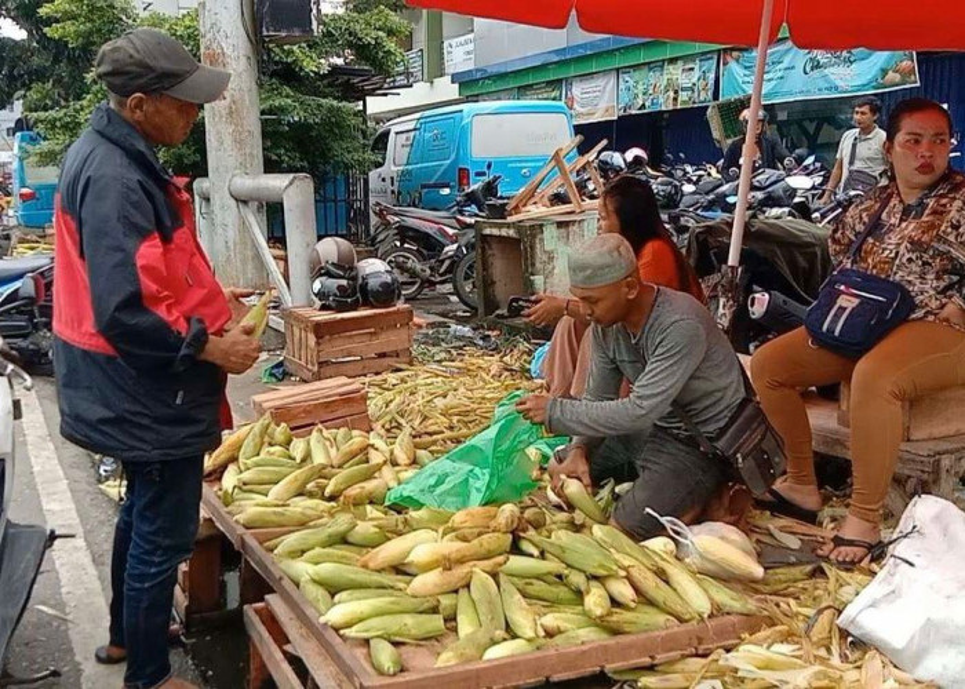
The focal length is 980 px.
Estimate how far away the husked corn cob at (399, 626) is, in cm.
282.4
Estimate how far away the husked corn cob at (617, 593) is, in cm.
302.7
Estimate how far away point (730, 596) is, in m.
3.053
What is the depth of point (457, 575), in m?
3.082
